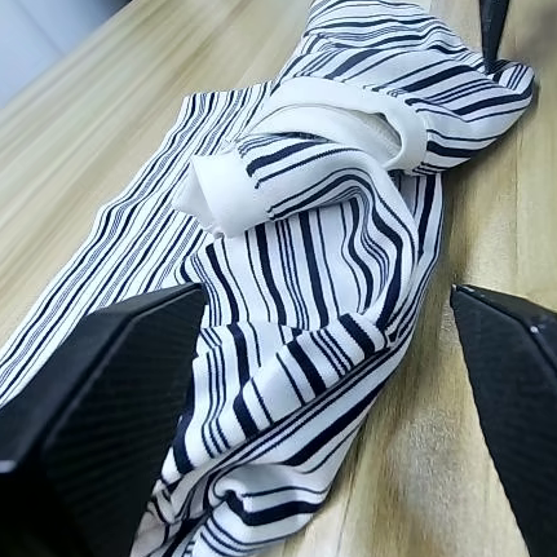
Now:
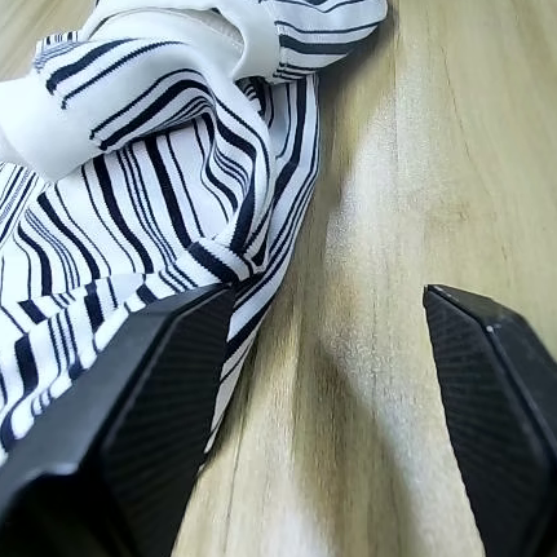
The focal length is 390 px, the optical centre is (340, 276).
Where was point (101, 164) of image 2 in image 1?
[261, 228]
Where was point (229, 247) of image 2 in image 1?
[375, 324]
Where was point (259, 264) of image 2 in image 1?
[392, 340]
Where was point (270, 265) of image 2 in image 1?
[398, 341]
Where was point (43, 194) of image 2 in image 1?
[211, 245]
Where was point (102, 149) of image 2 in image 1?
[271, 219]
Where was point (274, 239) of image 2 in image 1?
[403, 317]
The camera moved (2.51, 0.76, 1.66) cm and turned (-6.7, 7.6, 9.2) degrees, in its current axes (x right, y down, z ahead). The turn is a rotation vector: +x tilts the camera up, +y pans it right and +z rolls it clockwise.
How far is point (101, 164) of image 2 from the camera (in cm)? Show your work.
In image 1: (261, 228)
Lens distortion: small
With the camera's turn undone = (261, 228) rotated by (6.7, -7.6, -9.2) degrees = (192, 197)
Disparity in x = 192 - 101 = 91 px
Pixels from centre = 192 - 340 = -148 px
Depth = (focal length · move right - pixels from centre · move ahead) / disparity = (390 · 2.51 - (-148) · 1.66) / 91 = (978.9 - (-245.68)) / 91 = 1224.58 / 91 = 13.5 cm
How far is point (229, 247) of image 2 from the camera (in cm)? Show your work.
In image 1: (375, 324)
Lens distortion: small
With the camera's turn undone = (375, 324) rotated by (6.7, -7.6, -9.2) degrees = (327, 276)
Disparity in x = 327 - 229 = 98 px
Pixels from centre = 327 - 340 = -13 px
Depth = (focal length · move right - pixels from centre · move ahead) / disparity = (390 · 2.51 - (-13) · 1.66) / 98 = (978.9 - (-21.58)) / 98 = 1000.48 / 98 = 10.2 cm
